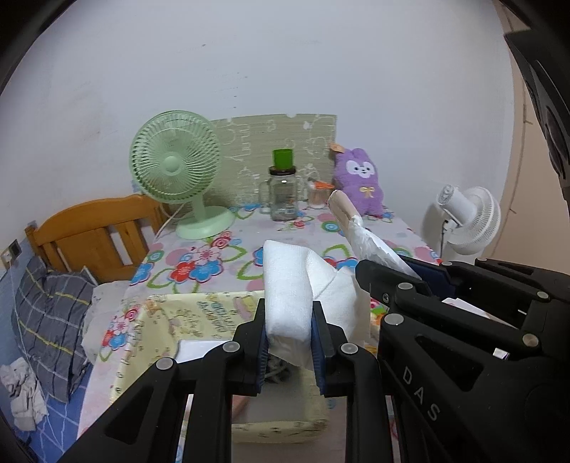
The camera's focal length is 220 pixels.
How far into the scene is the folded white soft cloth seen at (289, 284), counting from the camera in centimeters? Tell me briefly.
Approximately 11.1 centimetres.

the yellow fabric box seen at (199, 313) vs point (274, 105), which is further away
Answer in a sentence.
I think point (274, 105).

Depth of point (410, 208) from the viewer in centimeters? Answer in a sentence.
That's 78.6 centimetres.

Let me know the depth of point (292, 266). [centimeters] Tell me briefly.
Depth: 12.3 centimetres.

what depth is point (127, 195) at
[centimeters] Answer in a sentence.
It's roughly 59.7 centimetres from the lens.

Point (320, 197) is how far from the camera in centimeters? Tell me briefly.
Roughly 63.3 centimetres.

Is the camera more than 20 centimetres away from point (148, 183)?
yes

